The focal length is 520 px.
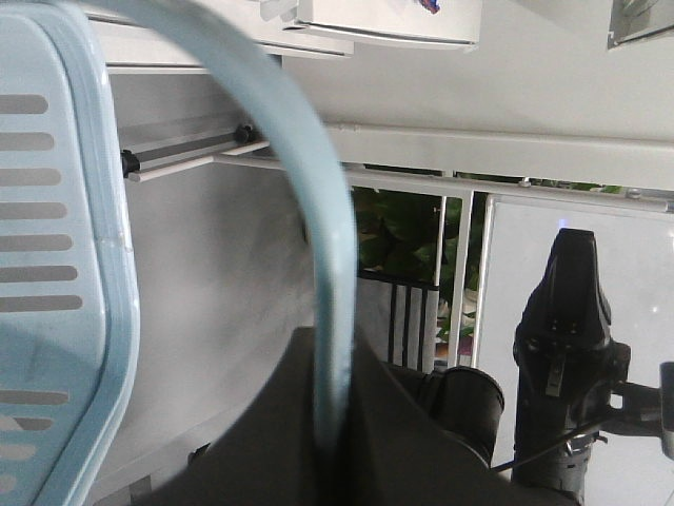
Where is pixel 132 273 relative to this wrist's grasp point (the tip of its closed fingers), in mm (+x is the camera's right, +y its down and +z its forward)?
(-103, -8, 153)

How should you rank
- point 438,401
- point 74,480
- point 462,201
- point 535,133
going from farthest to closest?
point 535,133
point 462,201
point 438,401
point 74,480

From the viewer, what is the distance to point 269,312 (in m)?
2.010

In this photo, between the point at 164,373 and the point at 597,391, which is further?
the point at 164,373

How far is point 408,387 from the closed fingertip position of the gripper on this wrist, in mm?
340

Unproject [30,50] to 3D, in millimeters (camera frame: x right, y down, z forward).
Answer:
(-129, -79, 227)

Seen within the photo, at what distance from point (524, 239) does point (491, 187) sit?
0.438 feet

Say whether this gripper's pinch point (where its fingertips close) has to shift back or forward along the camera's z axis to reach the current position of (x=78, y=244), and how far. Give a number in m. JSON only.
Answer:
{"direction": "forward", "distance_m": 0.136}

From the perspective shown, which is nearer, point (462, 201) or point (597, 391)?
point (597, 391)

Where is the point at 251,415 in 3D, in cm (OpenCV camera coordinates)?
(-1.2, 2.8, 7.9)

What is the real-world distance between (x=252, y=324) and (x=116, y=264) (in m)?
1.665

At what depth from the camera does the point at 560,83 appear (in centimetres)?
131.9

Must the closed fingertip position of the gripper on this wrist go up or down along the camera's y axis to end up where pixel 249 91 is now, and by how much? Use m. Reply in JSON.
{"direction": "up", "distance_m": 0.051}

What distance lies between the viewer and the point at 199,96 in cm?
142.0

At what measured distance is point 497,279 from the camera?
1.156m

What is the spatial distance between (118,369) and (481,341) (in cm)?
106.0

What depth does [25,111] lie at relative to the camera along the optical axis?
0.775ft

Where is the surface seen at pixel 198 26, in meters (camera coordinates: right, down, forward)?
(-0.018, -0.029, 0.074)

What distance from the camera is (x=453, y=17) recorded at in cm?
95.3

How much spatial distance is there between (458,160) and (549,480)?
114.9cm

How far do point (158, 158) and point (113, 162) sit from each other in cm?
110.1

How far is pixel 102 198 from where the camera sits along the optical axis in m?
0.252

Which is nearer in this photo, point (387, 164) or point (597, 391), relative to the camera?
point (597, 391)

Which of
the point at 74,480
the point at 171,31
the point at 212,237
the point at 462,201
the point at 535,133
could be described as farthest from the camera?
the point at 212,237

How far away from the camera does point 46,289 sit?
26.4 cm

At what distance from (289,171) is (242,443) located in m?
0.039

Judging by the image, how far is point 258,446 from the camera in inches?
2.78
